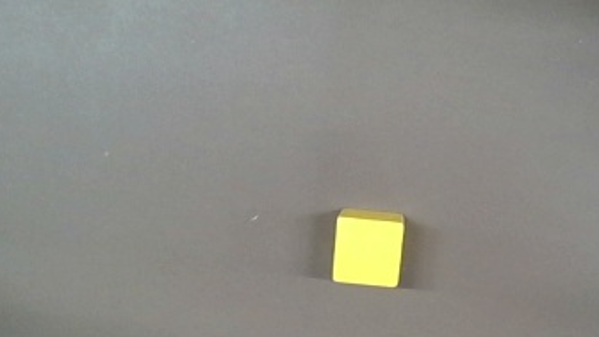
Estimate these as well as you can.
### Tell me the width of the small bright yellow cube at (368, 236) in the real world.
around 1.9 inches

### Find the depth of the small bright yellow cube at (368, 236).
around 20.2 inches

